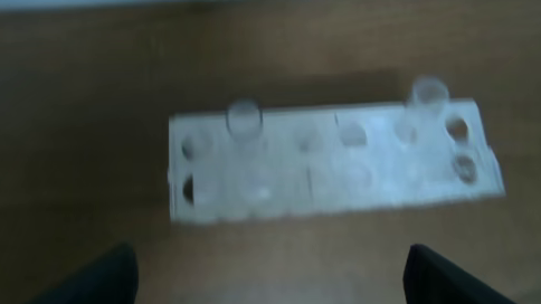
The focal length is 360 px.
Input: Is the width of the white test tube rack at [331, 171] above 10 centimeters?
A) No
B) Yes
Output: A
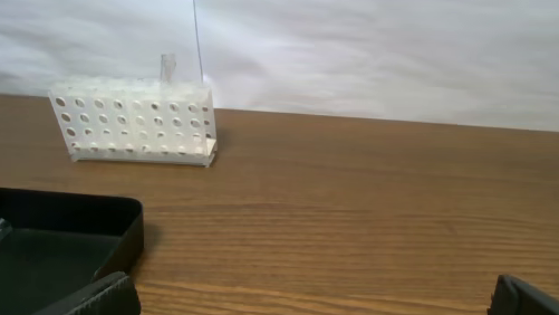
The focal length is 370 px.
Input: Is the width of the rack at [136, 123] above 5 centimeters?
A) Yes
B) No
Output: A
